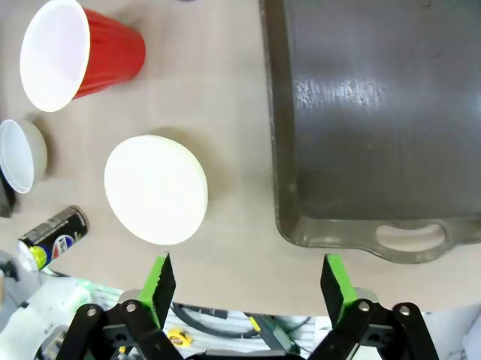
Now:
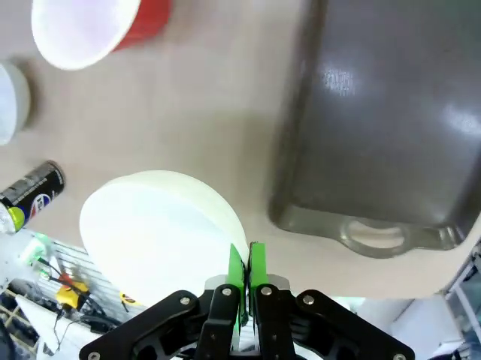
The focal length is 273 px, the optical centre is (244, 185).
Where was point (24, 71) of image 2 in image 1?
[39, 126]
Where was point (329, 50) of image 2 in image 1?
[303, 41]
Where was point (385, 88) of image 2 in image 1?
[376, 66]
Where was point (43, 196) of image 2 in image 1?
[65, 237]
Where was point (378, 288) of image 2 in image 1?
[428, 300]
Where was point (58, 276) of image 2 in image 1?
hidden
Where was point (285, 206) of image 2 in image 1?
[298, 220]
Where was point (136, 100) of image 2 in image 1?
[134, 135]
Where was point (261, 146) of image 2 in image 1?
[259, 159]
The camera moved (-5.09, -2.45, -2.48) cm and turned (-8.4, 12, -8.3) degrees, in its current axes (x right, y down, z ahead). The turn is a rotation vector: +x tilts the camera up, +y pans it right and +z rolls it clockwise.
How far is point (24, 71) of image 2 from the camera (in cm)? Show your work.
Match in image 1: (39, 126)
Lens distortion: too large to triangulate
Depth by eye ≈ 25.1 cm
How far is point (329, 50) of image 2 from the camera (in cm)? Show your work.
Match in image 1: (303, 41)
Lens distortion: too large to triangulate
Depth by eye ≈ 22.3 cm
